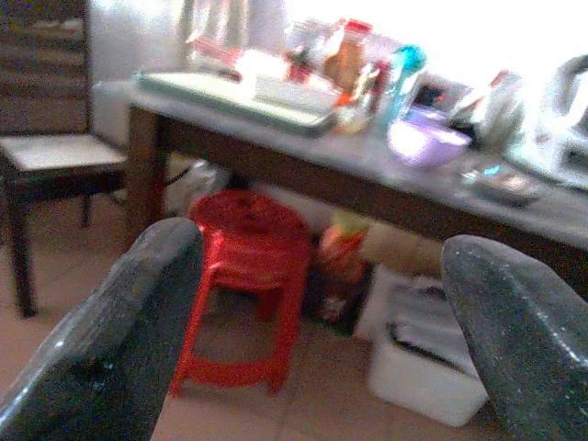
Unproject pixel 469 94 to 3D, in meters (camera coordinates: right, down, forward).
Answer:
(0.507, -0.371, 1.097)

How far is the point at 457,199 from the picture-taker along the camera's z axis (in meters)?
0.583

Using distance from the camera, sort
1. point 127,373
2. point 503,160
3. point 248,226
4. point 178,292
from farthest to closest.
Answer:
point 503,160 → point 248,226 → point 178,292 → point 127,373

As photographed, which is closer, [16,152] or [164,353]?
[164,353]

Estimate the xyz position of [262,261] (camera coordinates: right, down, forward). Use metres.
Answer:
(-0.078, 0.092, 0.828)

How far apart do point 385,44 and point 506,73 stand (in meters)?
0.365

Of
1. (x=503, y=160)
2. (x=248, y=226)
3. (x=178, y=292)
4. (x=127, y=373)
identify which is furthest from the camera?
(x=503, y=160)

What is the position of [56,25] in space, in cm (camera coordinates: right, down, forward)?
(-71.8, -57.9, 110.7)

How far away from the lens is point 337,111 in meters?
0.815

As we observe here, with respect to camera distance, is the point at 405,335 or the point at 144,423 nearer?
the point at 144,423

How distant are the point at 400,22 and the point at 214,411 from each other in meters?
1.208

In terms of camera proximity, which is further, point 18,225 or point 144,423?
point 18,225

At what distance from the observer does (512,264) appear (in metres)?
0.080

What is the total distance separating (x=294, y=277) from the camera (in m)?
0.889

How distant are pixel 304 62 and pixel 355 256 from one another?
0.612 meters

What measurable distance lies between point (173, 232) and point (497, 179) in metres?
0.724

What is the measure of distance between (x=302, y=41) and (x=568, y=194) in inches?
32.36

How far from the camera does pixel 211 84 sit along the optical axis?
781mm

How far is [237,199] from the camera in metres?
0.955

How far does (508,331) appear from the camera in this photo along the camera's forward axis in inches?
2.91

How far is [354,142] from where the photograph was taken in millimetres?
732

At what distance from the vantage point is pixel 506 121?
1.099 m

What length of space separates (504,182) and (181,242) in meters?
0.726
